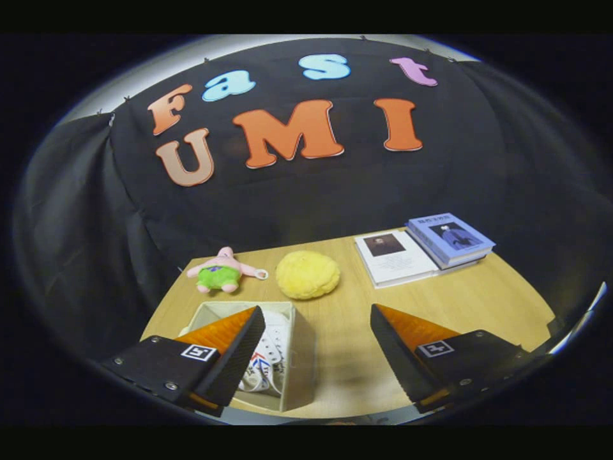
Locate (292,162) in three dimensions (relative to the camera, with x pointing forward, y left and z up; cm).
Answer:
(75.2, 5.6, 29.2)

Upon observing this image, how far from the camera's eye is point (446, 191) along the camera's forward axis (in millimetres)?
764

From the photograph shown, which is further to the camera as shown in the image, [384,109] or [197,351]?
[384,109]

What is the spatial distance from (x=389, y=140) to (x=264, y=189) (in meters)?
0.537

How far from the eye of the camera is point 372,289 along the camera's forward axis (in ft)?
1.627

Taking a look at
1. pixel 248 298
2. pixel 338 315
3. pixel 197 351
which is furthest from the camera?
pixel 248 298

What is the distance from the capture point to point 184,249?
100.2 cm

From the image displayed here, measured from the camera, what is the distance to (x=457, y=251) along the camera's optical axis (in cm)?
42.4

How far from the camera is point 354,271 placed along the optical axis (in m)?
0.578

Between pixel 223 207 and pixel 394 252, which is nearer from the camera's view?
pixel 394 252

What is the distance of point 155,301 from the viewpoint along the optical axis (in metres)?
0.917

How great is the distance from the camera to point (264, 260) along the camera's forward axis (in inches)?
29.10

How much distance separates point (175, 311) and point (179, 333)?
0.120 meters

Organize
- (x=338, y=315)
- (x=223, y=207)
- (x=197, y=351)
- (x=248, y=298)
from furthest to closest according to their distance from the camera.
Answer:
(x=223, y=207)
(x=248, y=298)
(x=338, y=315)
(x=197, y=351)

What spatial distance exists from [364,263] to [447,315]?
30.3 centimetres

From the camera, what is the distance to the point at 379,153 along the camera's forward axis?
71.4 cm

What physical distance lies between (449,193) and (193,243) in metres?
1.271

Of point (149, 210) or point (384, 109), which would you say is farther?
point (149, 210)

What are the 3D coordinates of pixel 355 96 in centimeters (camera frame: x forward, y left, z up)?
(60.2, -17.0, 56.6)

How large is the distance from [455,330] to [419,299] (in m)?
0.132

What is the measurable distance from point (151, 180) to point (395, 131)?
1.109 m

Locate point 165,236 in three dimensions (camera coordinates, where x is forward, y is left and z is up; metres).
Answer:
(0.959, 0.771, -0.029)

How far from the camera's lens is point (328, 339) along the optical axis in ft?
1.249
